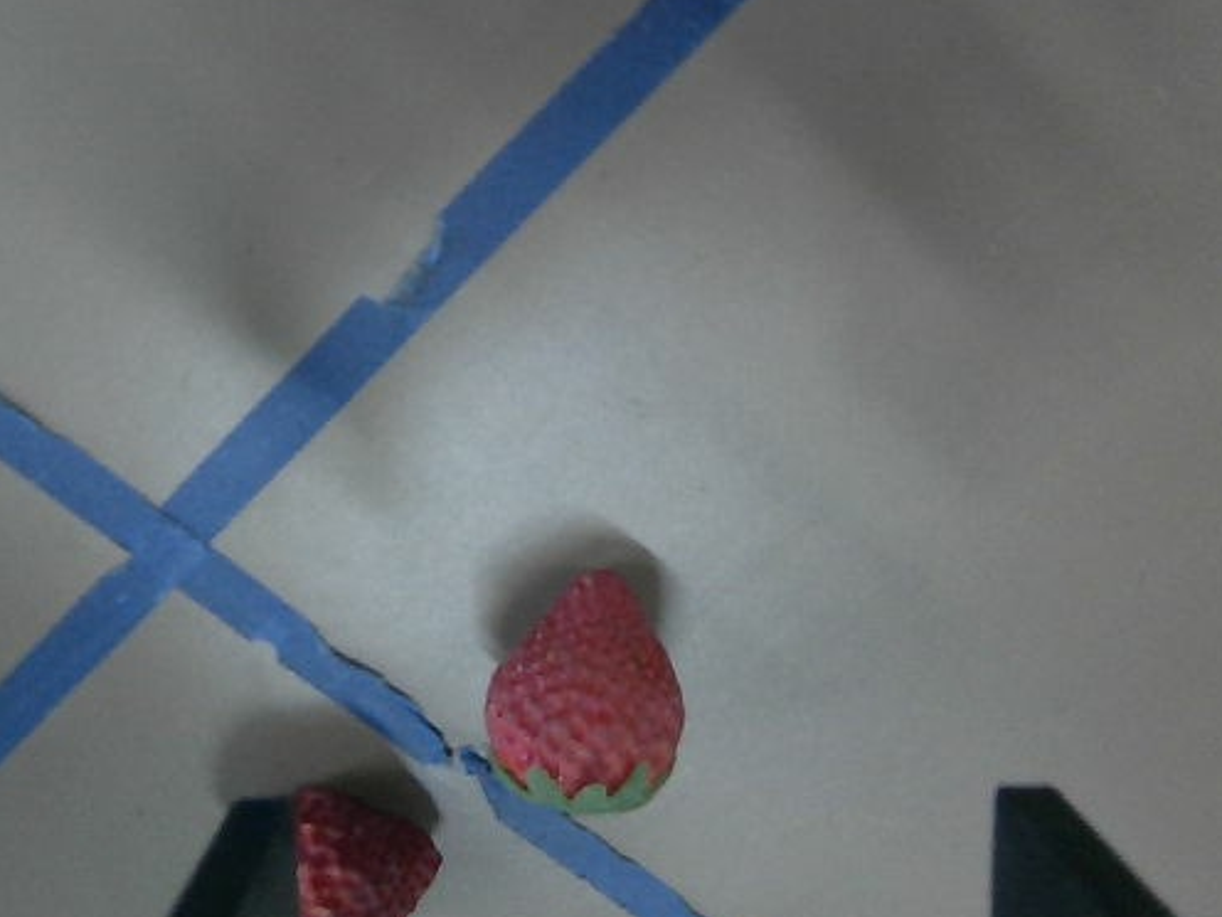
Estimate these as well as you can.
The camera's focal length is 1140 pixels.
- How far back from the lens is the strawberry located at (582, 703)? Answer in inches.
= 6.7
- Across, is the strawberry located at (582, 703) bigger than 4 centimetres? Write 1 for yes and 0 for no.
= 0
